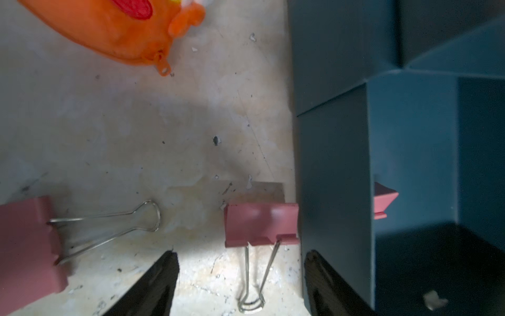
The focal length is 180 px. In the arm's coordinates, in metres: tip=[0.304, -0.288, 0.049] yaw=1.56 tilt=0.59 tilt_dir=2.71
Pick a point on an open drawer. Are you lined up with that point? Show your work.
Open drawer: at (333, 169)
Going straight down, the gripper lands at: (237, 244)
Offset right in the picture ≈ 0.053 m
Offset up in the picture ≈ 0.045 m
Picture right, in the arm's axes = (cos(yaw), sin(yaw)) = (cos(1.56), sin(1.56)) = (0.011, 1.000)
Picture up, in the arm's axes = (-sin(yaw), cos(yaw)) = (-1.000, 0.011)
Move = offset right × picture right + offset up × picture up = 0.053 × (0.011, 1.000) + 0.045 × (-1.000, 0.011) = (-0.044, 0.053) m
New position = tip + move = (0.304, -0.288) + (-0.044, 0.053) = (0.260, -0.235) m
Distance to move = √((-0.044)² + 0.053²) = 0.069 m
Lined up (within 0.02 m)? 0.069 ≥ 0.02, so no
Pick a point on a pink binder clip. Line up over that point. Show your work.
Pink binder clip: at (261, 224)
Going straight down, the gripper lands at: (237, 244)
Offset right in the picture ≈ 0.016 m
Offset up in the picture ≈ 0.011 m
Picture right, in the arm's axes = (cos(yaw), sin(yaw)) = (cos(1.56), sin(1.56)) = (0.011, 1.000)
Picture up, in the arm's axes = (-sin(yaw), cos(yaw)) = (-1.000, 0.011)
Move = offset right × picture right + offset up × picture up = 0.016 × (0.011, 1.000) + 0.011 × (-1.000, 0.011) = (-0.011, 0.016) m
New position = tip + move = (0.304, -0.288) + (-0.011, 0.016) = (0.293, -0.272) m
Distance to move = √((-0.011)² + 0.016²) = 0.019 m
Already lined up (within 0.02 m)? 0.019 < 0.02, so yes
